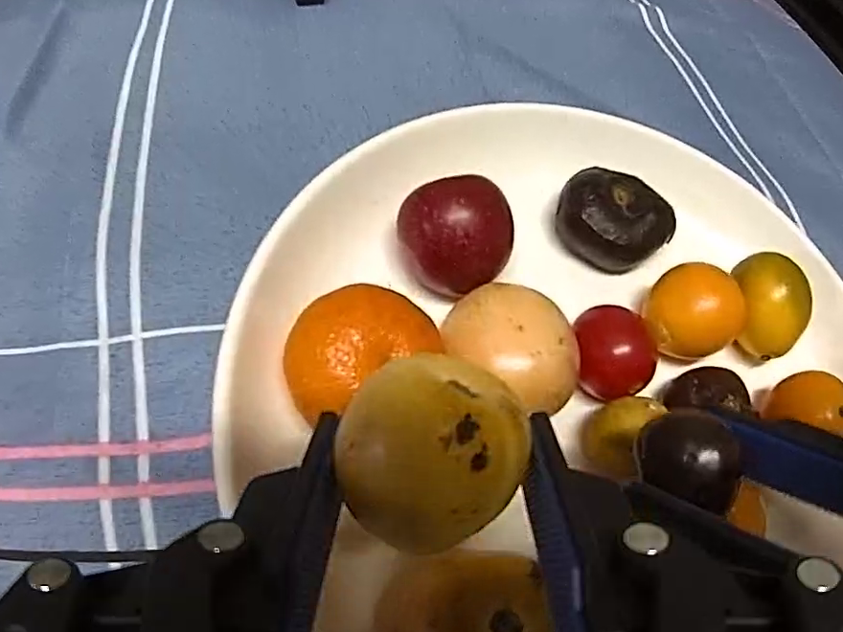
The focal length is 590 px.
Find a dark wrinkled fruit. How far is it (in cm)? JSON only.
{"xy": [614, 220], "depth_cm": 21.2}
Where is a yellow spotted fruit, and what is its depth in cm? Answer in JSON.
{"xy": [432, 455], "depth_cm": 9.1}
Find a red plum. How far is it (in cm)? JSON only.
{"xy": [456, 235], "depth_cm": 18.2}
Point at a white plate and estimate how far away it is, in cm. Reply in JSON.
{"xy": [715, 177], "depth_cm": 23.7}
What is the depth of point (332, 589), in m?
0.137
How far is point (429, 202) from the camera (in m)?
0.183
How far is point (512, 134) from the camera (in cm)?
22.8
